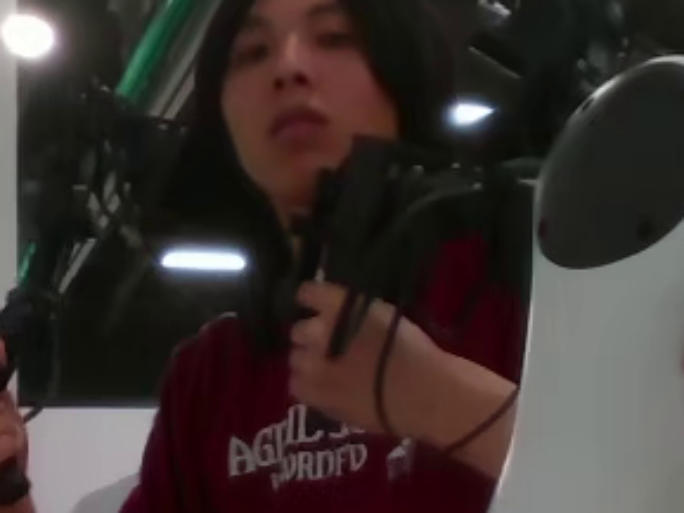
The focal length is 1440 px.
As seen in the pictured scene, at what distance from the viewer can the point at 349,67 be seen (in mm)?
1165

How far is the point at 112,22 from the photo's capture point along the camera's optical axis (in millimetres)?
5620

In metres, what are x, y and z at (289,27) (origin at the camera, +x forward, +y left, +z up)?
(1.174, 0.042, 0.189)

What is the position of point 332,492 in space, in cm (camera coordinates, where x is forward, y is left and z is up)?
(107.9, 0.8, -17.4)

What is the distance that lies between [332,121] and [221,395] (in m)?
0.24

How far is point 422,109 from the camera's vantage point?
46.08 inches

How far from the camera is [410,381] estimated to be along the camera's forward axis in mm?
905

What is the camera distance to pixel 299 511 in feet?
3.58

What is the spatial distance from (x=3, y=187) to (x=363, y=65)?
0.78 metres

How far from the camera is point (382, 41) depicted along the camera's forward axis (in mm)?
1167

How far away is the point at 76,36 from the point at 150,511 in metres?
4.67

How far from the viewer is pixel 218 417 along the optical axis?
1169 millimetres

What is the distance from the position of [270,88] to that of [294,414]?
0.26m

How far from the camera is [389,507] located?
3.446 feet
